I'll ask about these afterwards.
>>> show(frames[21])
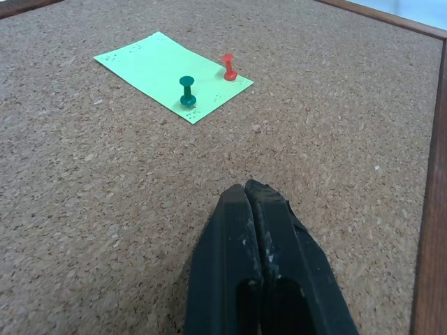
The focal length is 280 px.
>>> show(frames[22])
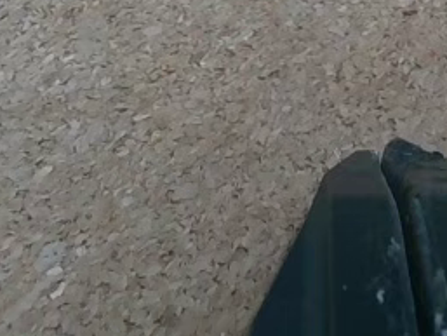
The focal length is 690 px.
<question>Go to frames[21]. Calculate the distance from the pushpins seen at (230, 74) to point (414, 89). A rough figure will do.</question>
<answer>12 centimetres</answer>
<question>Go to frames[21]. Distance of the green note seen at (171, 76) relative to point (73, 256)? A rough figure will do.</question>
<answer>11 centimetres</answer>
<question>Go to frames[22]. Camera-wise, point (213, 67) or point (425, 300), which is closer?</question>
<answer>point (425, 300)</answer>
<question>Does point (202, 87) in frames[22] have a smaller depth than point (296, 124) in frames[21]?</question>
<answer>yes</answer>
